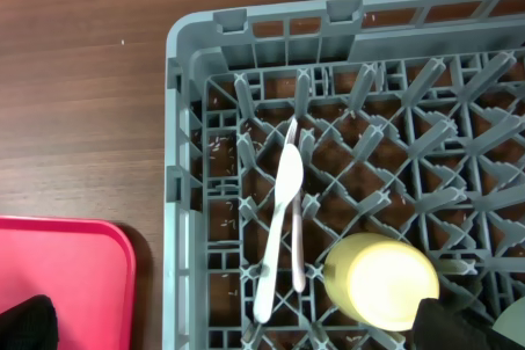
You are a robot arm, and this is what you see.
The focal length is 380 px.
Input: Which direction, right or left, in the camera's frame, would you tell someone to slide the gripper so it sits level with the cup side to side?
[1] right
[2] left
Output: 1
Input: Pulling the cup toward the side edge of the photo it's closest to: left or right?
[1] right
[2] left
Output: 1
